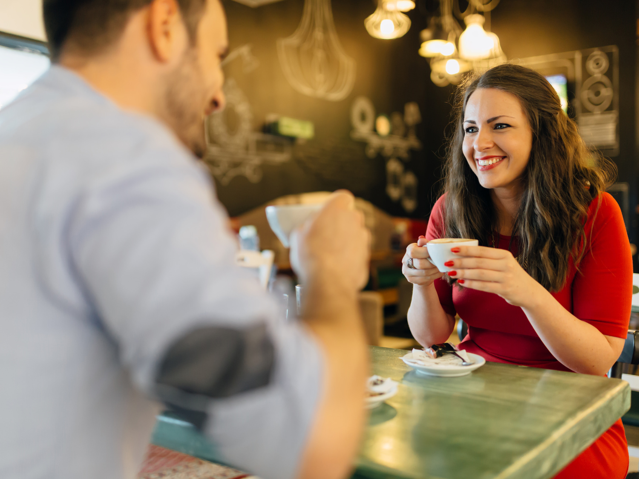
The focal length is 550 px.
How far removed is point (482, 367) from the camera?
127 centimetres

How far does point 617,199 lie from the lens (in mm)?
6499

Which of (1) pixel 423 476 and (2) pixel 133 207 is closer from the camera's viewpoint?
(2) pixel 133 207

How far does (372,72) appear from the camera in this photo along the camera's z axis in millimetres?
7634

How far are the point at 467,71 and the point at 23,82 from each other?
425 cm

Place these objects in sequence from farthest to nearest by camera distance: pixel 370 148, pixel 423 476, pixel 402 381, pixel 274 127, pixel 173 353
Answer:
pixel 370 148
pixel 274 127
pixel 402 381
pixel 423 476
pixel 173 353

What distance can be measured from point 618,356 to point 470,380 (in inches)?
22.0

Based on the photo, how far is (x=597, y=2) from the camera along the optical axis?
674 centimetres

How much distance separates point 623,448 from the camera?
4.33 feet

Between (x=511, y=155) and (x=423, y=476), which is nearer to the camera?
(x=423, y=476)

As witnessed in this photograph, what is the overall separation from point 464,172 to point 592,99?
5914mm

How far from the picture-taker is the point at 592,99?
22.1ft

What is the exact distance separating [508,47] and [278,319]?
25.9 feet

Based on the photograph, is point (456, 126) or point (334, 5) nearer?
point (456, 126)

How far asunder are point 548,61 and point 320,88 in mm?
3015

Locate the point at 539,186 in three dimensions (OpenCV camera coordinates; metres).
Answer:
(0.64, -0.16, 1.59)

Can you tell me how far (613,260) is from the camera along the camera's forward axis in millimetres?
1457

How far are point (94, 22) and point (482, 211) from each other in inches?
54.5

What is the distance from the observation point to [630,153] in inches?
258

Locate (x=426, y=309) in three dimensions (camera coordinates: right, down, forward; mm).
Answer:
(315, 207, 1607)

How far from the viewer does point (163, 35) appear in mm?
601

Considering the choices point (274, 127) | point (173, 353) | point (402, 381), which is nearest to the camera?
point (173, 353)

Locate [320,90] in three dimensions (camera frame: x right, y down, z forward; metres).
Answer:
(0.01, -1.85, 6.79)
